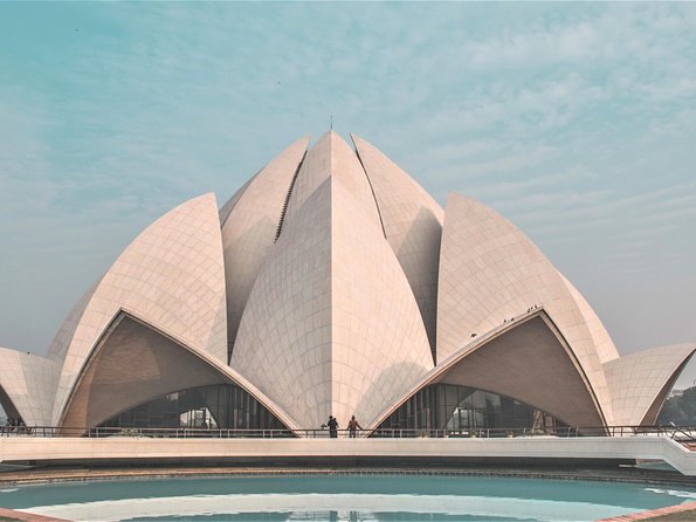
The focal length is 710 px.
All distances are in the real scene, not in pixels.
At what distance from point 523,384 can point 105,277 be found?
1858 centimetres

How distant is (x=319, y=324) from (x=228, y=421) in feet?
24.2

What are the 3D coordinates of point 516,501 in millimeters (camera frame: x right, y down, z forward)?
(3553, 5073, 15003)

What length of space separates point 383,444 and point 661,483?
25.5 feet

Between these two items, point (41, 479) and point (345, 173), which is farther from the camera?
point (345, 173)

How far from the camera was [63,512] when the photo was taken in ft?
42.6

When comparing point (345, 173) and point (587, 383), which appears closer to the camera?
point (587, 383)

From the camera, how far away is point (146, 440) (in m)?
20.4

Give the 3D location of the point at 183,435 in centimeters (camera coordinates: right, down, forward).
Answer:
(-668, 708, 2851)

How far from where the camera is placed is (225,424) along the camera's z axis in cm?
3046

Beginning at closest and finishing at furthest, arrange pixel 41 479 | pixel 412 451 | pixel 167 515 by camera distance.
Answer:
pixel 167 515, pixel 41 479, pixel 412 451

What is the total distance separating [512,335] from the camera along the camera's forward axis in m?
27.5

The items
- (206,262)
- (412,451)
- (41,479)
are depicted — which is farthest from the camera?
(206,262)

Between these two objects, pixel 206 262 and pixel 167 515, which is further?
pixel 206 262

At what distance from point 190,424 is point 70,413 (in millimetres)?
5226

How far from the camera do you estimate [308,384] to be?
83.4ft

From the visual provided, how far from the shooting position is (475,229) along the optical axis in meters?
33.5

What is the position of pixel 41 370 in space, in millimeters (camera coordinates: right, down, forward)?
(-14106, 5034, 32288)

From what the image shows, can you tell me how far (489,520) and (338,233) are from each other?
17.4 meters

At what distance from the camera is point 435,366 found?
2753 cm

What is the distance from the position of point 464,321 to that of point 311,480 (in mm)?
13983

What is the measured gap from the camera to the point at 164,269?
3231 cm

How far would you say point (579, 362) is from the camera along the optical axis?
27.1 m
